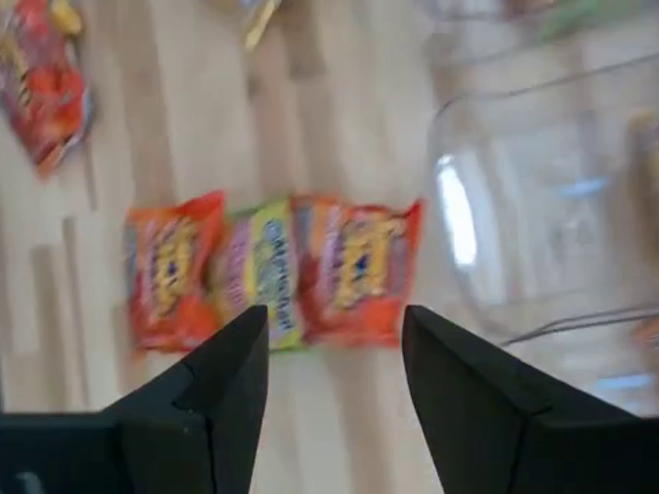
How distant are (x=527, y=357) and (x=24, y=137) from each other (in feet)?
1.727

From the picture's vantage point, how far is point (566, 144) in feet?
1.337

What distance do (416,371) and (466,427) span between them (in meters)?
0.021

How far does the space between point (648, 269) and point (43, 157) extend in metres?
0.574

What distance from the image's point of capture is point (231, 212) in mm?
409

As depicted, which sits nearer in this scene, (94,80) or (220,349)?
(220,349)

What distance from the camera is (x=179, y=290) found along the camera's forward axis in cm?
37.3

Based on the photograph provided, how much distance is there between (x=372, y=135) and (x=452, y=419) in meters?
0.372

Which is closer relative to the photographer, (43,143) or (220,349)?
(220,349)

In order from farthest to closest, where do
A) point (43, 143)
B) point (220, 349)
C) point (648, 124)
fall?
1. point (43, 143)
2. point (648, 124)
3. point (220, 349)

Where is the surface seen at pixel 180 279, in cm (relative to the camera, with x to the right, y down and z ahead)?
(-12.9, 2.8, 37.5)

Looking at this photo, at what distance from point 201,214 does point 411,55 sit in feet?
0.811

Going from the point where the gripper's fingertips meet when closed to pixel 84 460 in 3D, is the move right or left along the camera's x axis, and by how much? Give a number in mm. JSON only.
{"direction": "left", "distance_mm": 22}

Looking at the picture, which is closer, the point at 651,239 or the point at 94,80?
the point at 651,239

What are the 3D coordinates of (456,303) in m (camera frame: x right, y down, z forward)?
(0.114, 0.051, 0.409)

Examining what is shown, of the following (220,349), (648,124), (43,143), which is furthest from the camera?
(43,143)

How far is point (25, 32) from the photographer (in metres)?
0.405

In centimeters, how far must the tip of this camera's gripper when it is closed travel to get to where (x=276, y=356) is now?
32.6

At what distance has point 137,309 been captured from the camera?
0.393 m

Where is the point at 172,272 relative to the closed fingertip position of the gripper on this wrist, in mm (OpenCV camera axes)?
(-140, 3, 269)

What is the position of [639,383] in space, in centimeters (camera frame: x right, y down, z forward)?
(25.8, 11.4, 38.7)

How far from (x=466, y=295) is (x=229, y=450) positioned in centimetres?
36.5

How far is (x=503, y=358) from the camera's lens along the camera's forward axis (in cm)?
7.8

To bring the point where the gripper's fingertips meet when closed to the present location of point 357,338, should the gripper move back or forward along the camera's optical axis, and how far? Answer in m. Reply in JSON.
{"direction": "forward", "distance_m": 0.265}

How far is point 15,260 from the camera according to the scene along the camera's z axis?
0.448m

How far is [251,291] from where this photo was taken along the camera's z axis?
372mm

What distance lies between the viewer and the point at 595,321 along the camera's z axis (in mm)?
395
